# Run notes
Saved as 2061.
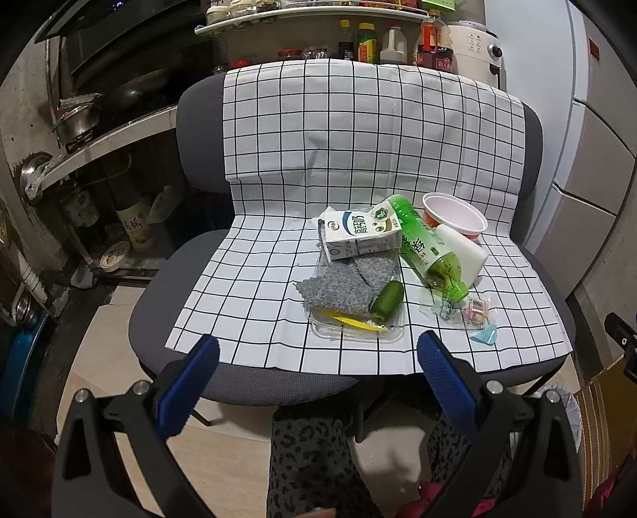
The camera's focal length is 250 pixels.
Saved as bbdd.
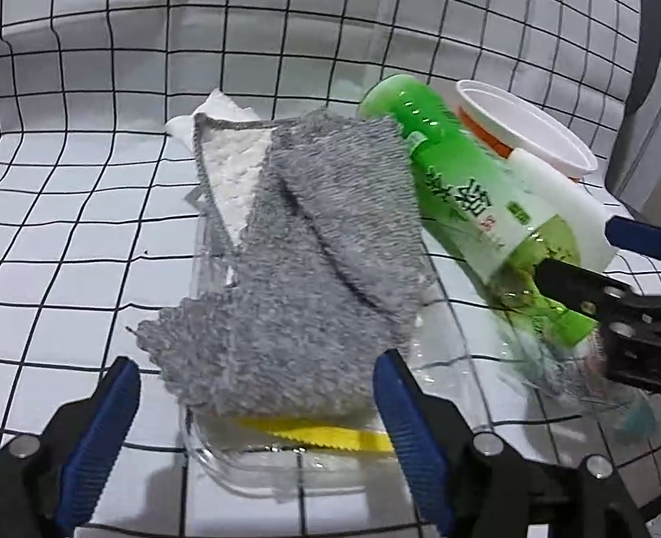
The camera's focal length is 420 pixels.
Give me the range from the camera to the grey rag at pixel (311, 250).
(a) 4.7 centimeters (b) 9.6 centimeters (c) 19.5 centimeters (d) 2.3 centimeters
(c) 19.5 centimeters
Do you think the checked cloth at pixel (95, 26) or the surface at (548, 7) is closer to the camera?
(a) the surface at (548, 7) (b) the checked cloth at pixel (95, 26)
(b) the checked cloth at pixel (95, 26)
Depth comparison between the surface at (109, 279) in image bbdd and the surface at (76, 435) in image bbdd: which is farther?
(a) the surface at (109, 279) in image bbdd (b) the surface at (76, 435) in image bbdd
(a) the surface at (109, 279) in image bbdd
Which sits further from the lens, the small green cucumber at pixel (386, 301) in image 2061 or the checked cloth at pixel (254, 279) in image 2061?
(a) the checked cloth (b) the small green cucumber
(a) the checked cloth
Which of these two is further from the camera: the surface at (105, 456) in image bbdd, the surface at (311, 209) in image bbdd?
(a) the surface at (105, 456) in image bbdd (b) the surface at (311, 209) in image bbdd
(b) the surface at (311, 209) in image bbdd
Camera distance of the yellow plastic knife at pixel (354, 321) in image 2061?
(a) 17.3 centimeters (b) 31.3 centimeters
(b) 31.3 centimeters
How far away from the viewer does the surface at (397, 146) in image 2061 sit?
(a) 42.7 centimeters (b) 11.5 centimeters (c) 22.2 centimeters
(a) 42.7 centimeters
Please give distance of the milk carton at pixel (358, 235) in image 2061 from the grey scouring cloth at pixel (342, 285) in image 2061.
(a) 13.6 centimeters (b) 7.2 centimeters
(b) 7.2 centimeters
